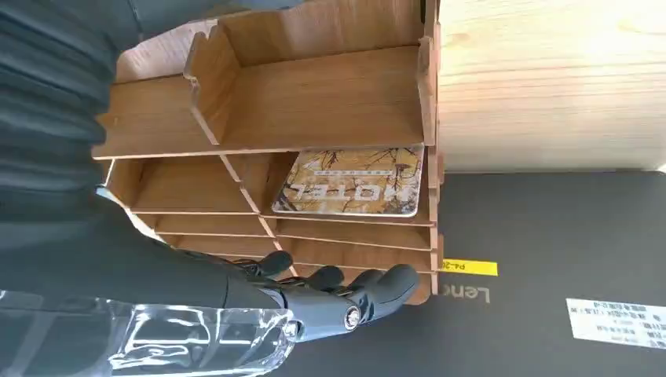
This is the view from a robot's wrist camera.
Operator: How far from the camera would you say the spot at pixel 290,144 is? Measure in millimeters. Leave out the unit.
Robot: 148
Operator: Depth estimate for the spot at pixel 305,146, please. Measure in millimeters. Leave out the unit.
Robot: 145
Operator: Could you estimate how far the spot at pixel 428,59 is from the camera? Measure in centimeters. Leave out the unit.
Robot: 11.3
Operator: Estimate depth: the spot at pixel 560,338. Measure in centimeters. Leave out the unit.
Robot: 23.0
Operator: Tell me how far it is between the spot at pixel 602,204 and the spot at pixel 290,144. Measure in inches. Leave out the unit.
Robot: 11.0
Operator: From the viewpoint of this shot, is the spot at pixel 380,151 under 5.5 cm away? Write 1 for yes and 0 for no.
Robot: 0
